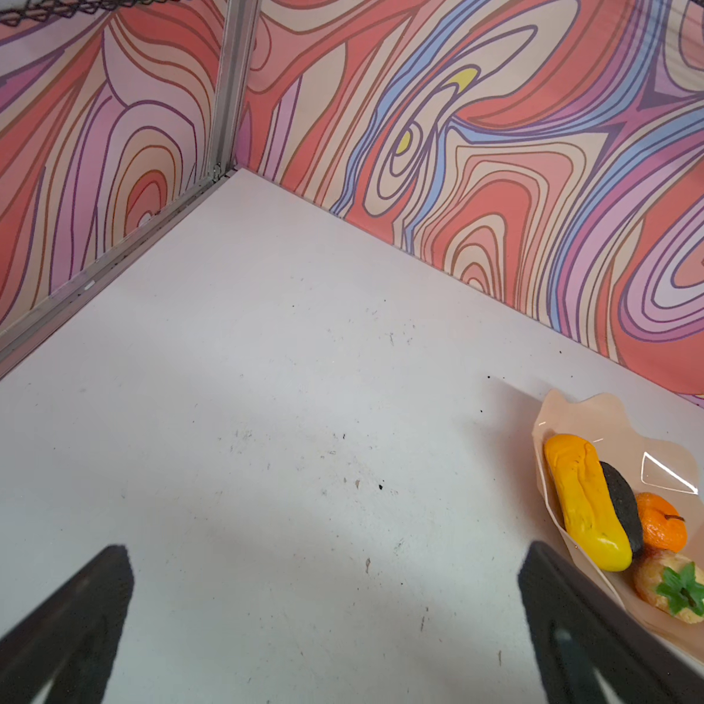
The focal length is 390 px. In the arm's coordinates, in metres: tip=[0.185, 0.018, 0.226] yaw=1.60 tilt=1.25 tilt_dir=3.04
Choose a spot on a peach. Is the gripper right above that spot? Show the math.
Peach: pixel (675, 588)
Spot straight below the gripper: (186, 681)
Offset right in the picture ≈ 0.389 m
Offset up in the picture ≈ 0.060 m
Picture right, in the arm's axes = (cos(yaw), sin(yaw)) = (cos(1.60), sin(1.60)) = (-0.029, 1.000)
Picture up, in the arm's axes = (-sin(yaw), cos(yaw)) = (-1.000, -0.029)
Move = offset right × picture right + offset up × picture up = 0.389 × (-0.029, 1.000) + 0.060 × (-1.000, -0.029) = (-0.071, 0.387) m
Target = tip + move = (0.185, 0.018) + (-0.071, 0.387) = (0.114, 0.405) m
Length of the move = √((-0.071)² + 0.387²) = 0.393 m
Lined up (within 0.02 m)? 0.393 ≥ 0.02, so no
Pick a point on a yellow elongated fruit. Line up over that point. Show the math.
Yellow elongated fruit: pixel (584, 499)
Spot straight below the gripper: (186, 681)
Offset right in the picture ≈ 0.333 m
Offset up in the picture ≈ 0.127 m
Picture right, in the arm's axes = (cos(yaw), sin(yaw)) = (cos(1.60), sin(1.60)) = (-0.029, 1.000)
Picture up, in the arm's axes = (-sin(yaw), cos(yaw)) = (-1.000, -0.029)
Move = offset right × picture right + offset up × picture up = 0.333 × (-0.029, 1.000) + 0.127 × (-1.000, -0.029) = (-0.137, 0.329) m
Target = tip + move = (0.185, 0.018) + (-0.137, 0.329) = (0.048, 0.347) m
Length of the move = √((-0.137)² + 0.329²) = 0.356 m
Lined up before moving (within 0.02 m)? 0.356 ≥ 0.02, so no
